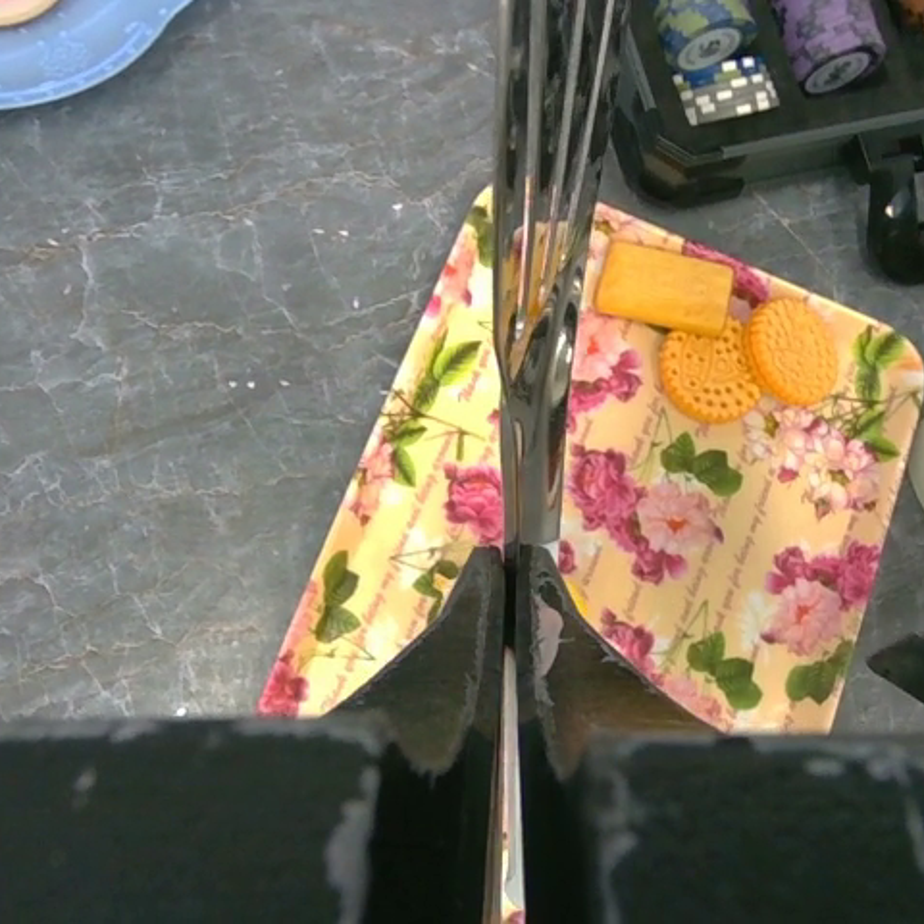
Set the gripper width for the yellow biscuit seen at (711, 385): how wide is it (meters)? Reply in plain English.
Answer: A grasp on the yellow biscuit seen at (711, 385) requires a jaw opening of about 0.039 meters.
